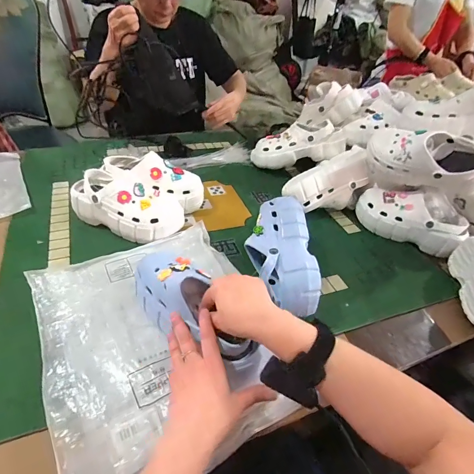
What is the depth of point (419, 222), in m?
0.739
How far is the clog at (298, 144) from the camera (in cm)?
97.3
